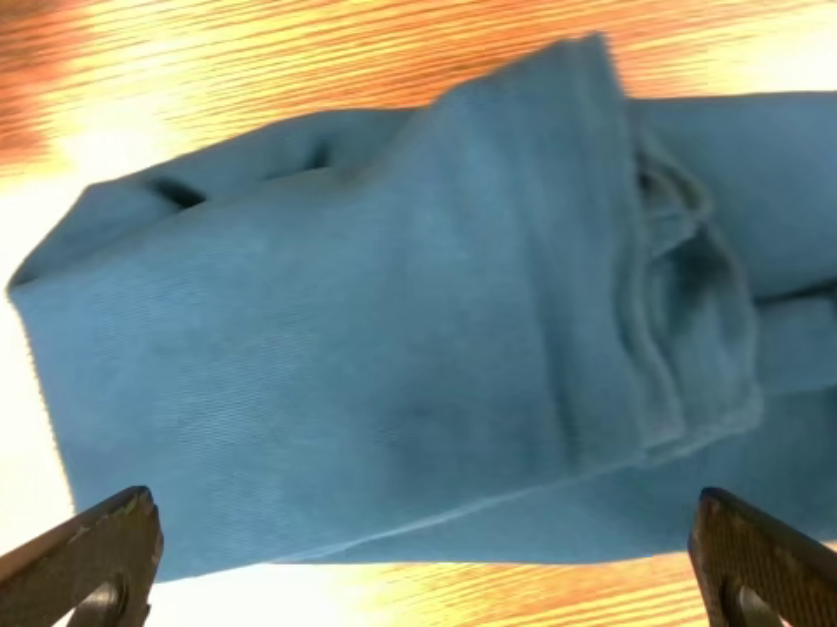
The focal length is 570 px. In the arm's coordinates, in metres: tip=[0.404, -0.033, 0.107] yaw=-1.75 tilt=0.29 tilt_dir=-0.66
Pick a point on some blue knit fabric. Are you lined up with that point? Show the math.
Blue knit fabric: at (520, 307)
Where the gripper would land: (388, 367)
Gap right in the image: about 0.041 m
Gap up in the image: about 0.020 m
Image right, in the arm's axes = (cos(yaw), sin(yaw)) = (cos(-1.75), sin(-1.75)) = (-0.178, -0.984)
Image up, in the arm's axes = (-sin(yaw), cos(yaw)) = (0.984, -0.178)
Move = gap right * image right + gap up * image up = 0.041 * (-0.178, -0.984) + 0.020 * (0.984, -0.178) = (0.012, -0.044) m
New position = tip + move = (0.404, -0.033) + (0.012, -0.044) = (0.416, -0.077) m
Distance to move = sqrt(0.012^2 + (-0.044)^2) = 0.046 m
Lined up (within 0.02 m)? 0.046 >= 0.02, so no
